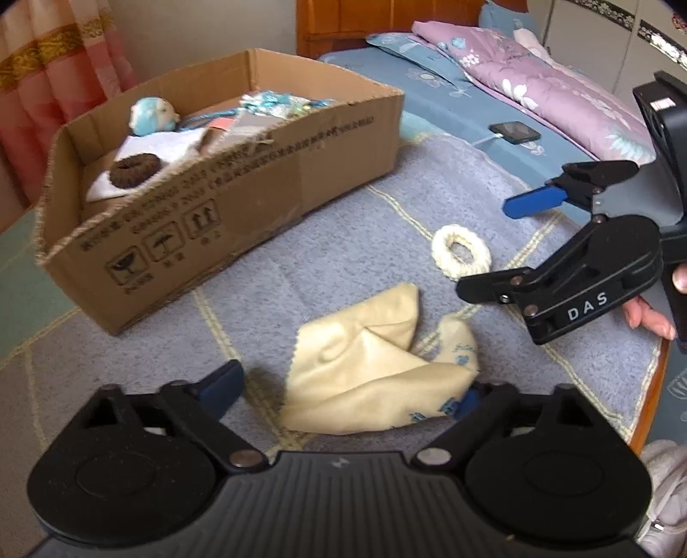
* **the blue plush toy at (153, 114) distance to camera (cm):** 25.1
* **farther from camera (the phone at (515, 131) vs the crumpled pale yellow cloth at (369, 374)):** phone
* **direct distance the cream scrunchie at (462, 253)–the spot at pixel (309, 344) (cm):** 12.5
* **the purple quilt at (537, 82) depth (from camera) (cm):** 63.0
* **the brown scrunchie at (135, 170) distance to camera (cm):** 20.2
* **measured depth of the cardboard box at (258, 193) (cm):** 17.7
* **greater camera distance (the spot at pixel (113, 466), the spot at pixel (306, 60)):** spot at pixel (306, 60)
